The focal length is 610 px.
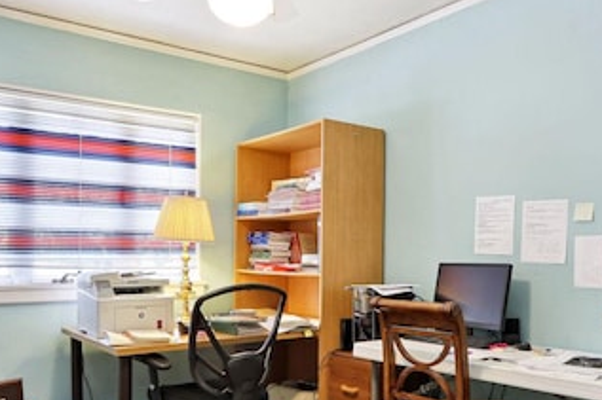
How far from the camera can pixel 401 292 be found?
3.13m

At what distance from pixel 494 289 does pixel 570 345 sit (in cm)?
39

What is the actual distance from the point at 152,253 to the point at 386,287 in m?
1.51

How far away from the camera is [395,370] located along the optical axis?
2.58 meters

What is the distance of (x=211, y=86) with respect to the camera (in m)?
4.07

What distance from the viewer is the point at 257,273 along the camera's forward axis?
3.96 metres

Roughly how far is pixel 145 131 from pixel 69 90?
0.51m

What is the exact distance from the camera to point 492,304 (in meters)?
2.73

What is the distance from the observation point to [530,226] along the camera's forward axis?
280 cm

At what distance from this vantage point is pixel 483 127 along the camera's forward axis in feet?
10.1

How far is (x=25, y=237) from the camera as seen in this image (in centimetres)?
333

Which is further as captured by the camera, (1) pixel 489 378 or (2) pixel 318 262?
(2) pixel 318 262

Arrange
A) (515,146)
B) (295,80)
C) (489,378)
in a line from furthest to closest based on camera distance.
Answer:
(295,80)
(515,146)
(489,378)

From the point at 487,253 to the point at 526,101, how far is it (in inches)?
28.7

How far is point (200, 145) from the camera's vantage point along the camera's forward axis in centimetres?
398

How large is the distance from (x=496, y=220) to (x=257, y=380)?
1.36 m

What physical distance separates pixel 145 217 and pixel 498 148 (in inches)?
82.3

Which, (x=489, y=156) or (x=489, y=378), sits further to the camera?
(x=489, y=156)

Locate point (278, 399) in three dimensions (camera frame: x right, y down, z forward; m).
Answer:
(-0.14, 1.19, 3.55)

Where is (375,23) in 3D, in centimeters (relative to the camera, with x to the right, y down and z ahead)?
(42, -98, 354)

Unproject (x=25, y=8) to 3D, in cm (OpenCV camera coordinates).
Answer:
(-147, -101, 334)

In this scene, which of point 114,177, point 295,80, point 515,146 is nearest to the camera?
point 515,146
